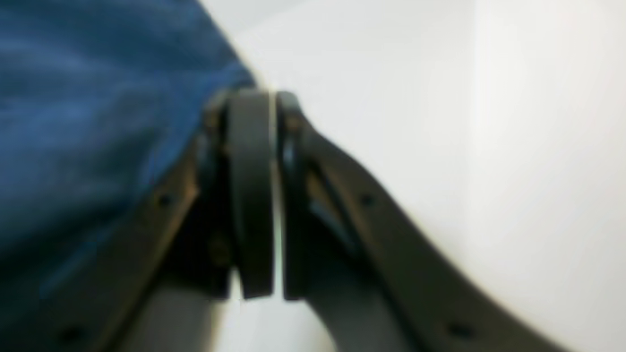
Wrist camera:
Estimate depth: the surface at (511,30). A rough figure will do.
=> 209 millimetres.
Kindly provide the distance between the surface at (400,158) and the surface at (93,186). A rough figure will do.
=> 99 millimetres.
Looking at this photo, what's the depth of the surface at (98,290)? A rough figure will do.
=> 63 millimetres.
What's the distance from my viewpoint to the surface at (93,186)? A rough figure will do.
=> 123 millimetres.
